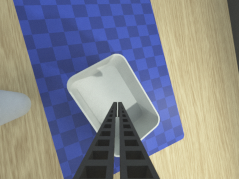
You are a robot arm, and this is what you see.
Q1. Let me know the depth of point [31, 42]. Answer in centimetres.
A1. 19.3 cm

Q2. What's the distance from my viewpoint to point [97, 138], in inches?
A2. 2.8 in

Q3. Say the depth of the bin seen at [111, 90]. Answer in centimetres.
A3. 22.8 cm

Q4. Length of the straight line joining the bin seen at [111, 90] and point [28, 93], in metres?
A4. 0.169 m

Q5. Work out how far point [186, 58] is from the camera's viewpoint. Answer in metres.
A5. 0.298 m

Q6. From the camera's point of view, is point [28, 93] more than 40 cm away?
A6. nope

